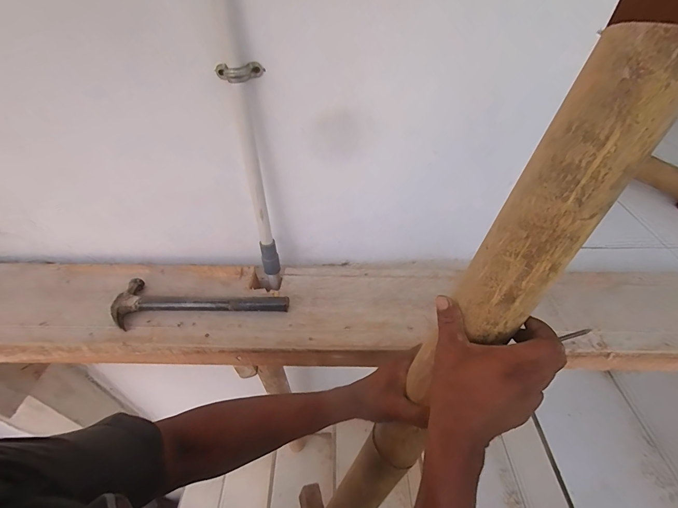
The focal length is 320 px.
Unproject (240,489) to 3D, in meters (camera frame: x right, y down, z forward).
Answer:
(-0.374, 0.895, 1.225)

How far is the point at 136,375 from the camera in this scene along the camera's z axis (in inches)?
41.19

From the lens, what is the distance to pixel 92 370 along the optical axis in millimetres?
991

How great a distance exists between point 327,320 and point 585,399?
749mm

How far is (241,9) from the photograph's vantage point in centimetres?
44.8

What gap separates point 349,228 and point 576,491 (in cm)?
74.5

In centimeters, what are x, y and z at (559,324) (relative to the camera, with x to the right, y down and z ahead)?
(38.6, 12.3, 56.2)

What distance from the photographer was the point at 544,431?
775 mm

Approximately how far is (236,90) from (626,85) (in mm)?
453

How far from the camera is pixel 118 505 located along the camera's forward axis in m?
0.23

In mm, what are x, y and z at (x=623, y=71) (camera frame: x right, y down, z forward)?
(190, -123, 215)

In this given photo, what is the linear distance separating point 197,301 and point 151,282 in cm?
13.7

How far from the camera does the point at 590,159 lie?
23.6cm

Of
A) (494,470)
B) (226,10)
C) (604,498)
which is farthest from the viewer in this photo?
(494,470)

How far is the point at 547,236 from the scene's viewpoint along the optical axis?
10.39 inches

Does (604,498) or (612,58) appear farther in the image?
(604,498)

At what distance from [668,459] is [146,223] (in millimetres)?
1293

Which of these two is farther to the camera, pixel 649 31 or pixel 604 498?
pixel 604 498

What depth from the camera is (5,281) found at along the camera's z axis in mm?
614

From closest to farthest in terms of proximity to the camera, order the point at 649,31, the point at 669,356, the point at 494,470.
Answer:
the point at 649,31
the point at 669,356
the point at 494,470

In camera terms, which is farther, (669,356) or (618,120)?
(669,356)

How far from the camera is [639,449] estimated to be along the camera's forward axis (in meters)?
0.76

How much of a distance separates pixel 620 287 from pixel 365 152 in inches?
22.24
